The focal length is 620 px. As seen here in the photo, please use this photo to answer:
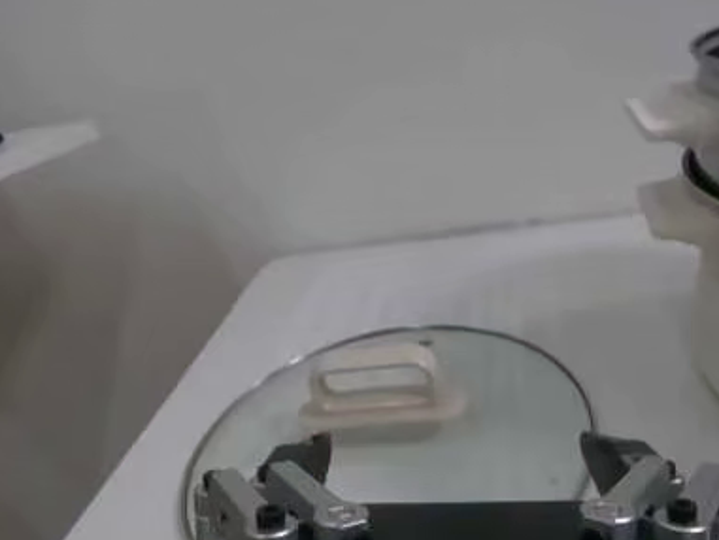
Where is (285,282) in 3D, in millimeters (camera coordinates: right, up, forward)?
(-82, -15, 726)

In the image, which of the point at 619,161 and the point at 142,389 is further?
the point at 142,389

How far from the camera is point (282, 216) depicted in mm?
779

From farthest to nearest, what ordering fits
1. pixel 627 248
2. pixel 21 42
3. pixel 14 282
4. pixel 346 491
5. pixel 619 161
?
pixel 14 282, pixel 21 42, pixel 619 161, pixel 627 248, pixel 346 491

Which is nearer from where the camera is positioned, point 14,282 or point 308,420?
point 308,420

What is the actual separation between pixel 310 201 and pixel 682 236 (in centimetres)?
48.8

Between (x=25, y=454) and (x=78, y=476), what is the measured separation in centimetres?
8.9

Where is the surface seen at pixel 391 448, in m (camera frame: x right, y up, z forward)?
(0.023, -0.122, 0.421)

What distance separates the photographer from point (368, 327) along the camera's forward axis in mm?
584

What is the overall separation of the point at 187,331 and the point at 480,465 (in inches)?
22.88

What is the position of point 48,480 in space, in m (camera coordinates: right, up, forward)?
(-0.510, -0.347, 1.059)

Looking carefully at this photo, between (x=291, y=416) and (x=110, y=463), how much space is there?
0.667m

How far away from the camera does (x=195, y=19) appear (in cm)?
69.8

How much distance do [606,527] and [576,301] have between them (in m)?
0.424

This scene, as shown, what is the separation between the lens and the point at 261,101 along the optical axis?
2.370 feet

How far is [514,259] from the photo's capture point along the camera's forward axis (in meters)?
0.649

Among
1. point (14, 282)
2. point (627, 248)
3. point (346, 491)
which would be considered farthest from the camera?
point (14, 282)

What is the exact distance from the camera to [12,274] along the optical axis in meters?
0.889

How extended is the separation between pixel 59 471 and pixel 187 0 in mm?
771

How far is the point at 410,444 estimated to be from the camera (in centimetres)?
42.0

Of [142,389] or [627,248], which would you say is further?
[142,389]

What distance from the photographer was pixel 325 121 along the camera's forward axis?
0.719 meters

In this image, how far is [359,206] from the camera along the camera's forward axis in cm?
75.5
